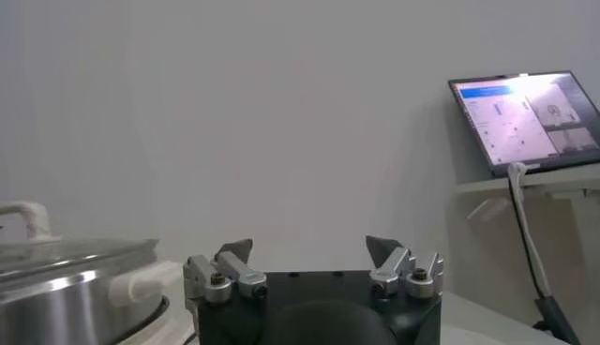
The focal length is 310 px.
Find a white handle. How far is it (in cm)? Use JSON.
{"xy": [138, 284], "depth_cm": 25.6}
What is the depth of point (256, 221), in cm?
66.6
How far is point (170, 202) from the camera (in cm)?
64.8
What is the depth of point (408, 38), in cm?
73.2
